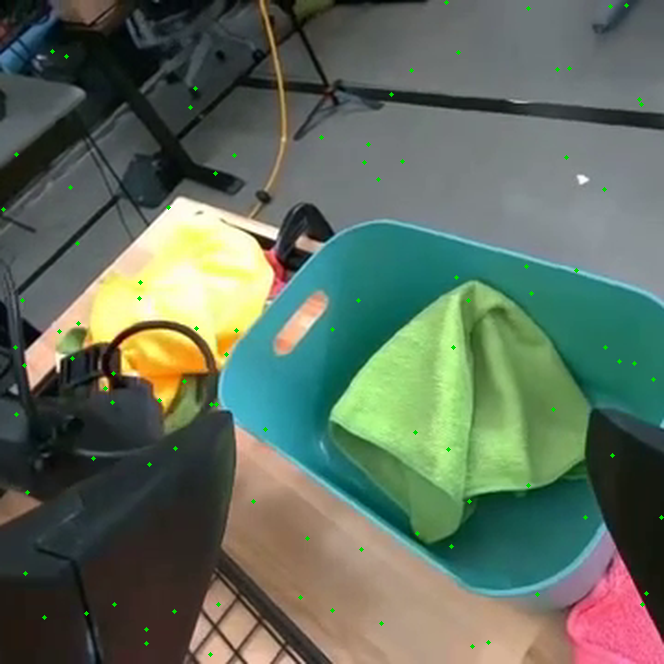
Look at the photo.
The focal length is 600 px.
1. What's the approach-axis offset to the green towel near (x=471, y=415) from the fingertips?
About 24.2 cm.
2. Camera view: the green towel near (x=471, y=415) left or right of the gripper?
Right.
